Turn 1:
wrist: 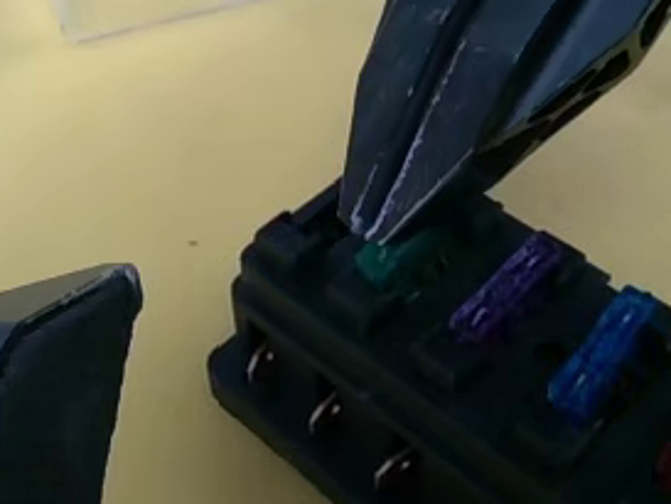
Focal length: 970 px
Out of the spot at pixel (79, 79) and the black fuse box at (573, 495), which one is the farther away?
the spot at pixel (79, 79)

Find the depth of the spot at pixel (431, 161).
11.9 centimetres

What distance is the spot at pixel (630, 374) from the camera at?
12.1 centimetres

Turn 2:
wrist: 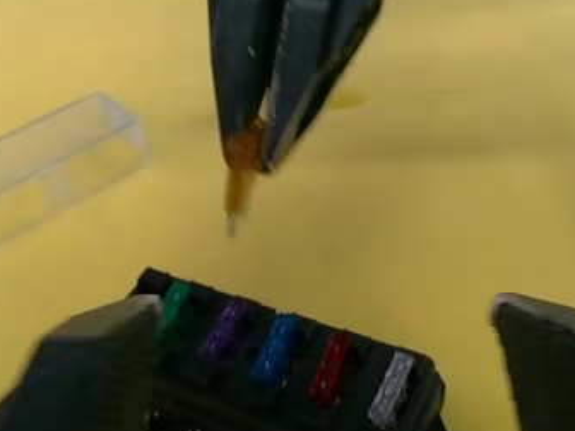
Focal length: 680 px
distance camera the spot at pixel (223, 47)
11.2 centimetres

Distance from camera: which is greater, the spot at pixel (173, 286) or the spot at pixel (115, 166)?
the spot at pixel (115, 166)

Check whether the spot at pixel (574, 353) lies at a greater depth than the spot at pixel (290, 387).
no

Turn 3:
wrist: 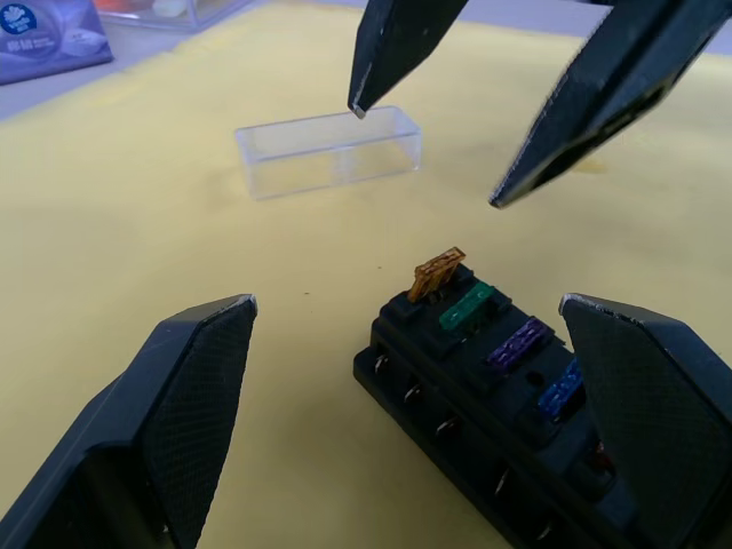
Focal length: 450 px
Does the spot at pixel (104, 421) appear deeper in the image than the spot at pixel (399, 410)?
no

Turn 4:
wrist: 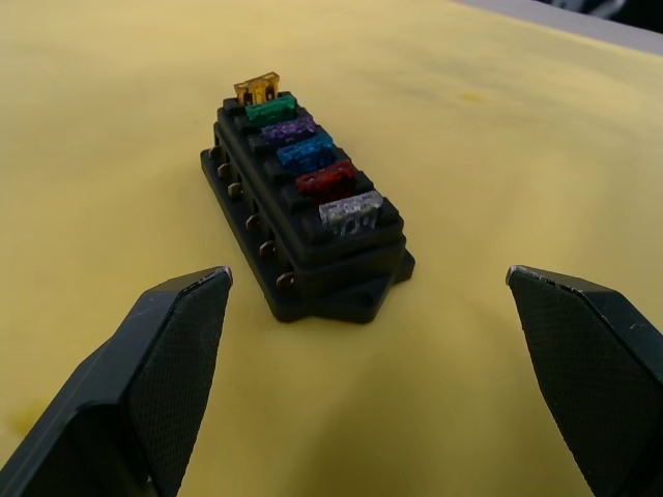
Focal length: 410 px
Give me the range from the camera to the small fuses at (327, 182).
12.9 centimetres

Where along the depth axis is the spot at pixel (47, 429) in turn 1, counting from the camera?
7.9 centimetres

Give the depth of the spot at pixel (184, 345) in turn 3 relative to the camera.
7.0 centimetres

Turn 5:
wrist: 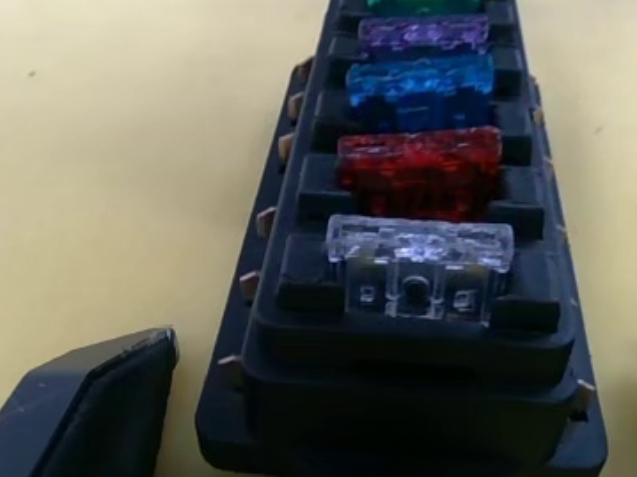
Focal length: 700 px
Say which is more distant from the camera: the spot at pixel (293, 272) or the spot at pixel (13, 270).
the spot at pixel (13, 270)

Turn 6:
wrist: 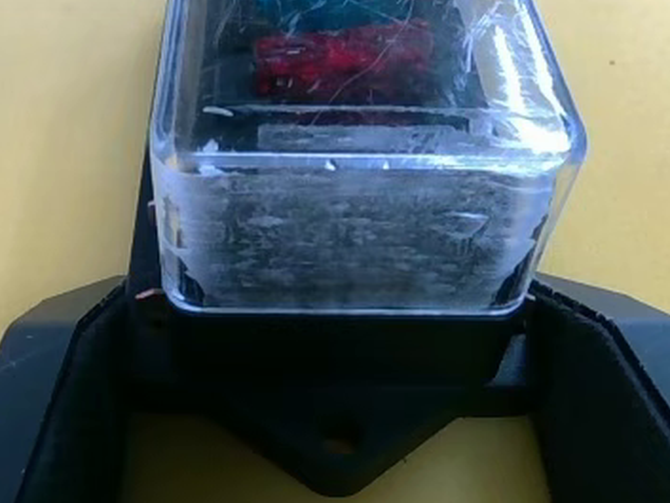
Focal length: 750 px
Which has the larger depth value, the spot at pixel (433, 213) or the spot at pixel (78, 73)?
the spot at pixel (78, 73)

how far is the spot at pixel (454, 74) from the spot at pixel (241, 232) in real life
2.6 centimetres

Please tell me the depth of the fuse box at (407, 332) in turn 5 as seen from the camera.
7.5 centimetres

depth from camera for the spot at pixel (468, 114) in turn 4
24.8 centimetres

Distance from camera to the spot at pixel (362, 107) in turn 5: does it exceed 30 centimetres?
no

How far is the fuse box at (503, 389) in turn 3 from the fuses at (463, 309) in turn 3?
2.5 centimetres

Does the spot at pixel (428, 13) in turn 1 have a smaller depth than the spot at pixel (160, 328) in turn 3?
no

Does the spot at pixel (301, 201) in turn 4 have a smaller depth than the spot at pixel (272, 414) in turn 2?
yes

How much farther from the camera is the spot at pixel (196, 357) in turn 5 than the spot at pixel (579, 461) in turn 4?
3.3 centimetres

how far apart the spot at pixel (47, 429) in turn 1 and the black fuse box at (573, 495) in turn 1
6.4 centimetres

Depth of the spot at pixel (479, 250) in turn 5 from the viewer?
7.7 centimetres

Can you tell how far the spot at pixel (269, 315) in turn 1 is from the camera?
13.6 centimetres

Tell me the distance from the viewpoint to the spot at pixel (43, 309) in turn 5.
11.3 centimetres

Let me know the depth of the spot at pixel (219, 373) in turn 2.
16.6 centimetres

